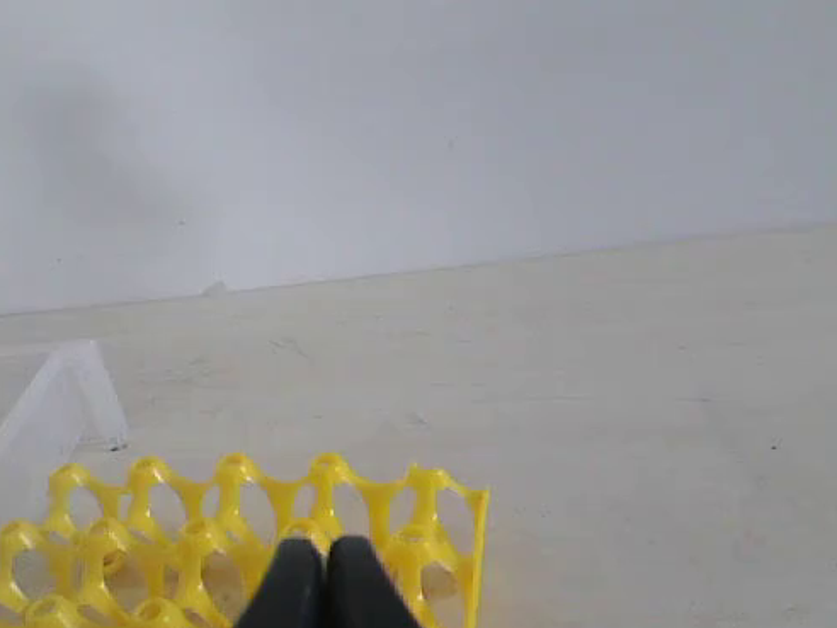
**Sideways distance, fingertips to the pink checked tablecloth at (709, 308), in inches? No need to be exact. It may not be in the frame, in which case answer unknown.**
unknown

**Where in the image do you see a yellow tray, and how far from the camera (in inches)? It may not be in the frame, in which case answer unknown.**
(157, 564), 16 in

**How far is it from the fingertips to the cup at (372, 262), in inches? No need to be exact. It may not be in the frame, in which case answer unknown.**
unknown

